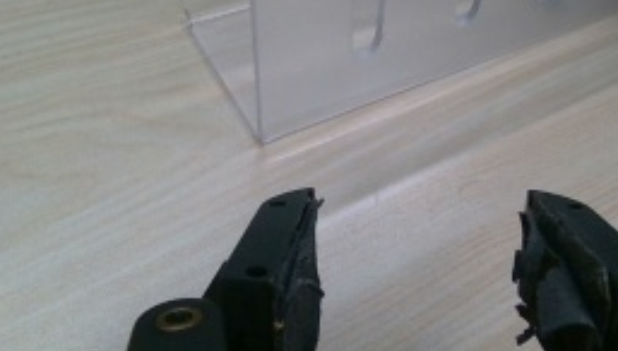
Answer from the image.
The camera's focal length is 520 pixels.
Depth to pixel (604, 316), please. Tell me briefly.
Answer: Around 6.9 cm.
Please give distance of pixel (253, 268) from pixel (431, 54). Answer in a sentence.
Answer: They're about 12.7 cm apart.
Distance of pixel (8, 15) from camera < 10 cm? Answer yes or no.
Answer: no
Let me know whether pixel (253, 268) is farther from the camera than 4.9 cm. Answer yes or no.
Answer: yes
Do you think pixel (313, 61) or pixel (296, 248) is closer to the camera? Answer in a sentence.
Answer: It's pixel (296, 248).
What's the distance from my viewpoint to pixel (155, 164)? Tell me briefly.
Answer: 17.2 cm, roughly.
